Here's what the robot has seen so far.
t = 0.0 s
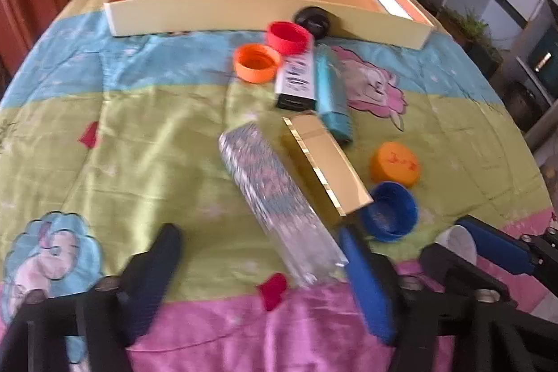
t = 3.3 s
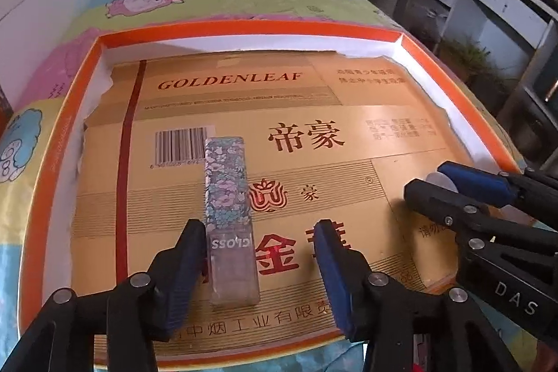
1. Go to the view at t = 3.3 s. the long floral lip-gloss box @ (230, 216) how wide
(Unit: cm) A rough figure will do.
2
